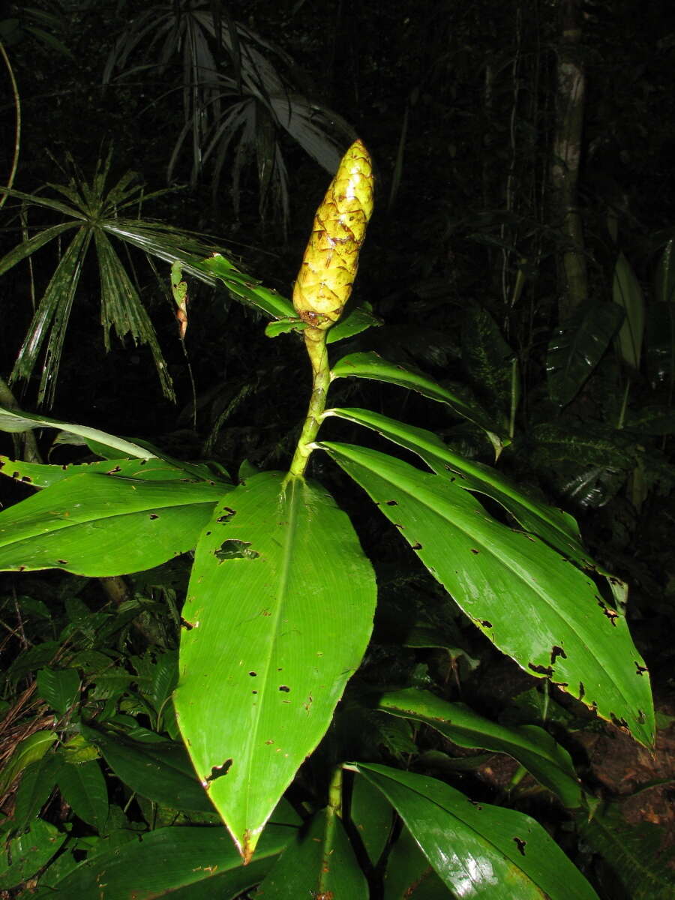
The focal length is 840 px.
Operator: Can I get the width of the large green leaf located at (269,640) (centimetres)?
Robot: 8.9 cm, roughly.
Operator: What is the depth value of the large green leaf located at (269,640) (centimetres)?
Robot: I'd estimate 42.4 cm.
Operator: need distance the large green leaf located at (269,640) to the green stem located at (315,400)
Report lengths in centimetres.
Robot: I'd say 17.8 cm.
Operator: How far into the scene is the green stem located at (315,400), counting from the camera (centimetres)?
Robot: Close to 54.5 cm.
